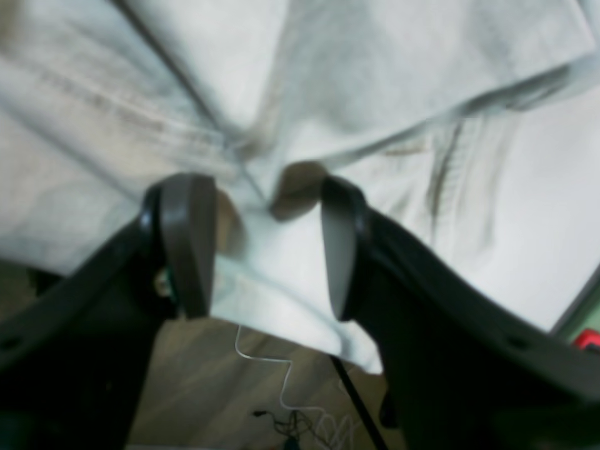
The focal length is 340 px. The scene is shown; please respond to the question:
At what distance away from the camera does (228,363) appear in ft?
3.576

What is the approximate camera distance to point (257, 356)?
1112 mm

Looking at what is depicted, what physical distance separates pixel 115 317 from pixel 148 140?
6.1 cm

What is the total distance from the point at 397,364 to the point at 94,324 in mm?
66

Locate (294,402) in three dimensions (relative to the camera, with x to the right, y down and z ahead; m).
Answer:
(-0.025, 0.647, 1.247)

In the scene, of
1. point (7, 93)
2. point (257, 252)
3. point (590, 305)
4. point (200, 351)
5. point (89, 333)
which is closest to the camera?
point (89, 333)

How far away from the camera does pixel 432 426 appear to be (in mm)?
73

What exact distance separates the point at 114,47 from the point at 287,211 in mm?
73

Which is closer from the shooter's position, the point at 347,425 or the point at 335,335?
the point at 335,335

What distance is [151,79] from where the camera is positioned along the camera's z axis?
0.102 metres

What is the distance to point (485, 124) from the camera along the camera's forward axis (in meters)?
0.124

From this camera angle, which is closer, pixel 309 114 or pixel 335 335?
pixel 309 114

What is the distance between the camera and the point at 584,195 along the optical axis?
0.171m

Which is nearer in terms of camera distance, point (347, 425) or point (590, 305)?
point (590, 305)

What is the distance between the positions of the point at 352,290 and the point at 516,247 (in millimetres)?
119

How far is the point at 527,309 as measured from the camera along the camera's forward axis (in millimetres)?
190

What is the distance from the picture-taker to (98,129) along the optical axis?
10.1 centimetres

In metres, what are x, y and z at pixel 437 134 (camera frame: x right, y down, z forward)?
(0.046, -0.031, 0.121)

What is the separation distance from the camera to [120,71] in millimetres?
99

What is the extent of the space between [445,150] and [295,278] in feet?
0.237

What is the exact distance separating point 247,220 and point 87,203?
0.055 meters

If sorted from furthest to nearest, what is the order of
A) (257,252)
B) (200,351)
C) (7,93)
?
(200,351)
(257,252)
(7,93)

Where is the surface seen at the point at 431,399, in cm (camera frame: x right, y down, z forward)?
(2.6, 3.5, 7.2)
